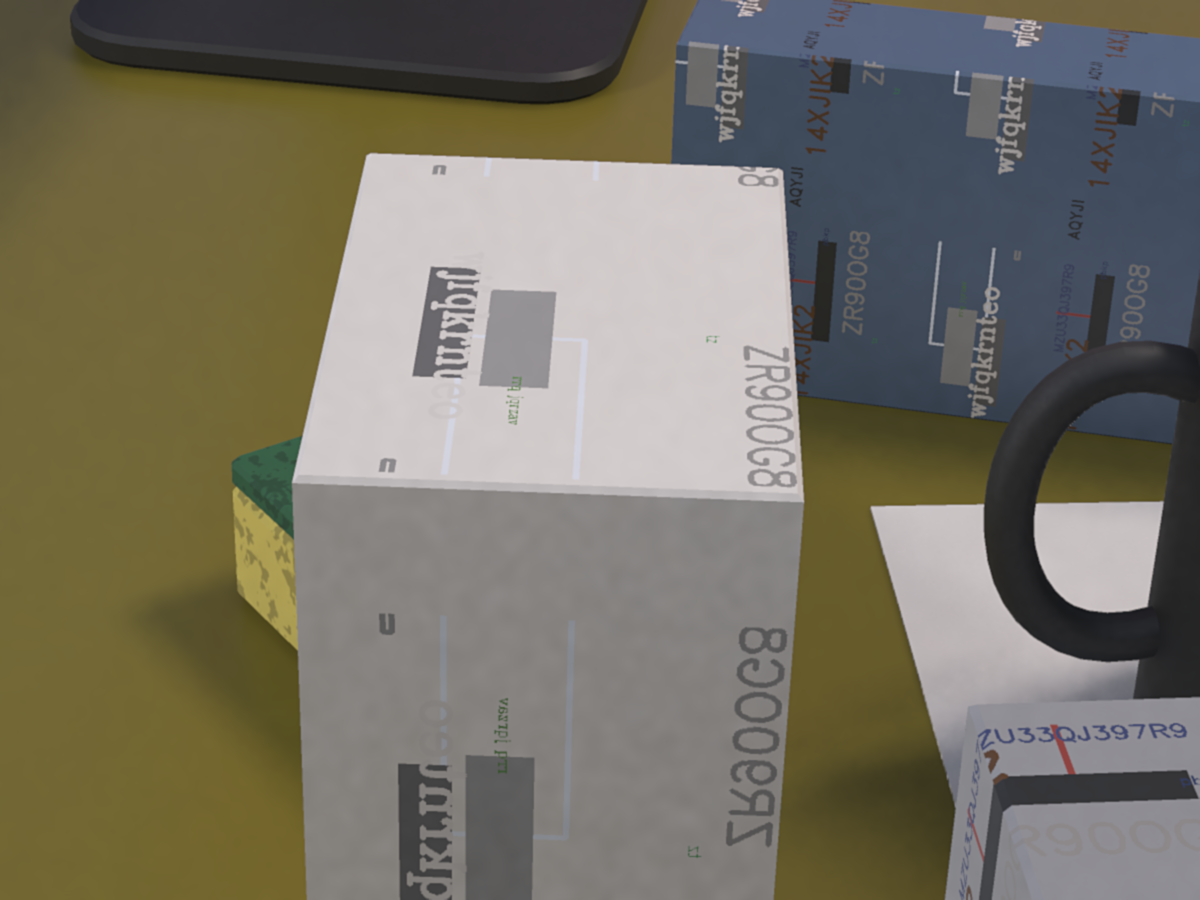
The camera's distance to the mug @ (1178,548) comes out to 54.3 centimetres.
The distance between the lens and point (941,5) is 90.5 centimetres.
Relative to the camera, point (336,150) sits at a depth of 80.1 centimetres.
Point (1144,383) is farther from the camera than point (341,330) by 13.1 centimetres.
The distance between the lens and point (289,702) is 57.7 centimetres.
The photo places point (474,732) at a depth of 38.1 centimetres.
